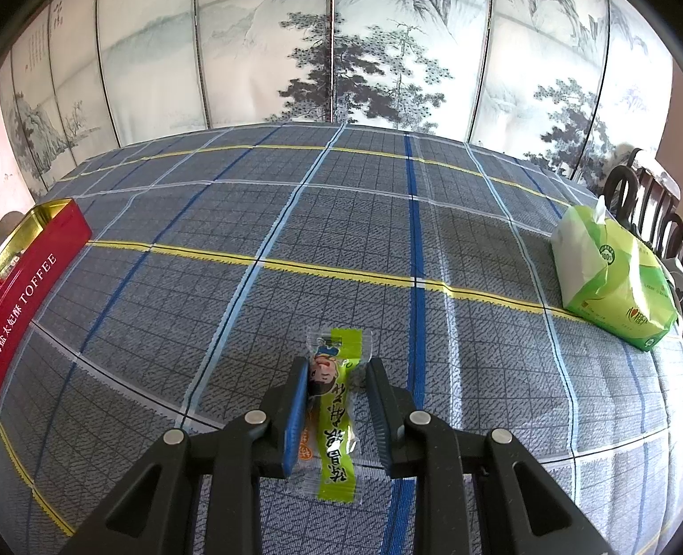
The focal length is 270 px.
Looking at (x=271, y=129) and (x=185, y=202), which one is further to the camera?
(x=271, y=129)

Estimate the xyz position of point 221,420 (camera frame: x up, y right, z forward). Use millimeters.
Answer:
(-66, -56, 105)

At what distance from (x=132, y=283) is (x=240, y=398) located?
13.0 centimetres

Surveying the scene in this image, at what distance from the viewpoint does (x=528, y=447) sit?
0.093m

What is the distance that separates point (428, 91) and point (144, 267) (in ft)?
3.009

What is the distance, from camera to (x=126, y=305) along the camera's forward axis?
146 millimetres

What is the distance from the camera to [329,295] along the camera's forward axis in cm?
15.9

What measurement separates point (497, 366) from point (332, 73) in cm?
89.1

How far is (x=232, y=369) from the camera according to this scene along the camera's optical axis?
4.87 inches

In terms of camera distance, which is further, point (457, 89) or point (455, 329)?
point (457, 89)

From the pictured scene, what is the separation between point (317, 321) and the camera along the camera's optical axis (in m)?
0.146

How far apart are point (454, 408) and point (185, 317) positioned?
15.7 cm

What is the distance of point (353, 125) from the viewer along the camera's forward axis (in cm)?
41.5

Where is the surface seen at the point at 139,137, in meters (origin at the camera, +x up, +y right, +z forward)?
(0.634, -0.874, 0.837)

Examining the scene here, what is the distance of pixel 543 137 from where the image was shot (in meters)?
0.714

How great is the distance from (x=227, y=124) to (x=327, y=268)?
991 millimetres

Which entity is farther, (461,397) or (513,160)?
(513,160)

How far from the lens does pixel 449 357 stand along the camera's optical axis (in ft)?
0.429

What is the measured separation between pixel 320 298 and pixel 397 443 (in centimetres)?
10.2

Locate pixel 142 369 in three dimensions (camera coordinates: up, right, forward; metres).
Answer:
(-0.050, -0.112, 0.117)

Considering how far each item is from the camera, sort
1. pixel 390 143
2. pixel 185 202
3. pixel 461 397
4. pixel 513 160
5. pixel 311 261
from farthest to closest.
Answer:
1. pixel 513 160
2. pixel 390 143
3. pixel 185 202
4. pixel 311 261
5. pixel 461 397

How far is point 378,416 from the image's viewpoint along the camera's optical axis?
3.12 inches

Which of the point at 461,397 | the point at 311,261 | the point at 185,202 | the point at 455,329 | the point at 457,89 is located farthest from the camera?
the point at 457,89
